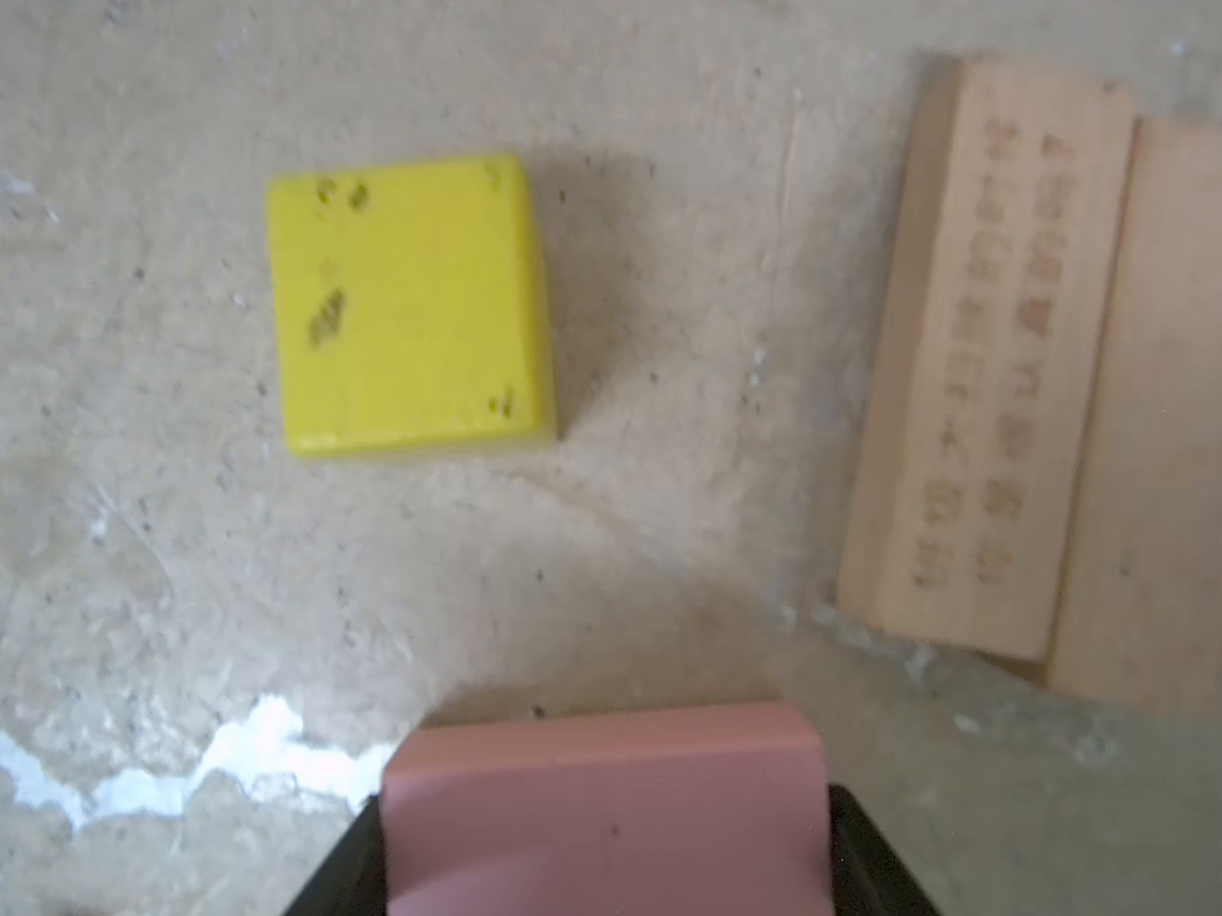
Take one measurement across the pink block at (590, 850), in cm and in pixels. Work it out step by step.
Physical span ≈ 5.8 cm
Edges: (386, 867), (828, 831)
Apparent span = √((828 - 386)² + (867 - 831)²) = 443 px
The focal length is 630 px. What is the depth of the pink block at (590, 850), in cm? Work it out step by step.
Depth = focal length × physical span / apparent span = 630 × 5.8 / 443 = 8.2 cm
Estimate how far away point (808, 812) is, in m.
0.082
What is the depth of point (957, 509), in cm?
8.4
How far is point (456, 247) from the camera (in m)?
0.069
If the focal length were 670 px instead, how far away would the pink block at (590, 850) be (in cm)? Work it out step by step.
Depth = focal length × physical span / apparent span = 670 × 5.8 / 443 = 8.8 cm
